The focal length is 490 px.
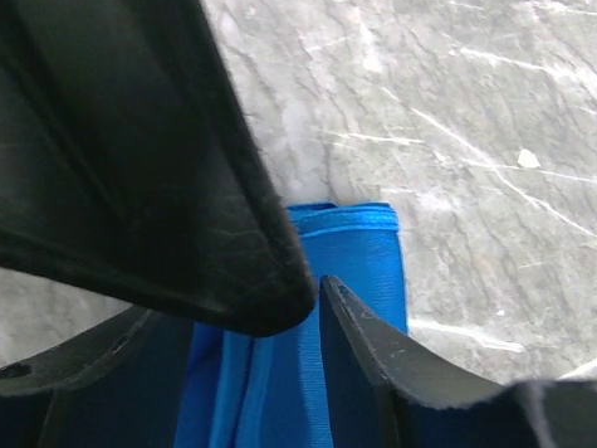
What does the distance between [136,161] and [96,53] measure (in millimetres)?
15

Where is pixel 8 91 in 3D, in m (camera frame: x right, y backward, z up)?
(-0.037, -0.061, 0.017)

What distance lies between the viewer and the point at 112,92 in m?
0.064

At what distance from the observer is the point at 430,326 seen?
0.642 ft

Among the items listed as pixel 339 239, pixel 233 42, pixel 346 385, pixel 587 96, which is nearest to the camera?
pixel 346 385

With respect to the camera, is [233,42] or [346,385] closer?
[346,385]

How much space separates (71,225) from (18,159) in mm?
11

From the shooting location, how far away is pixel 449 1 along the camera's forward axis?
0.233m

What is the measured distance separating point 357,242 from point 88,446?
4.89 inches

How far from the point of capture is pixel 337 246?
0.576 feet

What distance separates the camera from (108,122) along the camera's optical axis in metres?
0.066

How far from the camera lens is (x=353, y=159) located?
0.207 m

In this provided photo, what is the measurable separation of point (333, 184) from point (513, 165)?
81 mm

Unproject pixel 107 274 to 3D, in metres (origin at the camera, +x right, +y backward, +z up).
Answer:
(-0.029, -0.073, -0.008)

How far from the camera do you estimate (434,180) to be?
21.0cm

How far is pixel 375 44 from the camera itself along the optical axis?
22.1 centimetres

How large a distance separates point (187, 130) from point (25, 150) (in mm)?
22

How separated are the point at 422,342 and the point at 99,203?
0.155 m

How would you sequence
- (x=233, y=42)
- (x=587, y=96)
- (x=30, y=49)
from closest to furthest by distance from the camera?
(x=30, y=49) < (x=233, y=42) < (x=587, y=96)

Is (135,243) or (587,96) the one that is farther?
(587,96)

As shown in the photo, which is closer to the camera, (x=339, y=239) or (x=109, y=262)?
(x=109, y=262)

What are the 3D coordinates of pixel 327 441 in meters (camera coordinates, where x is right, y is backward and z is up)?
(0.010, -0.162, -0.072)

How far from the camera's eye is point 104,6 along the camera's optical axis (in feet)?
0.198
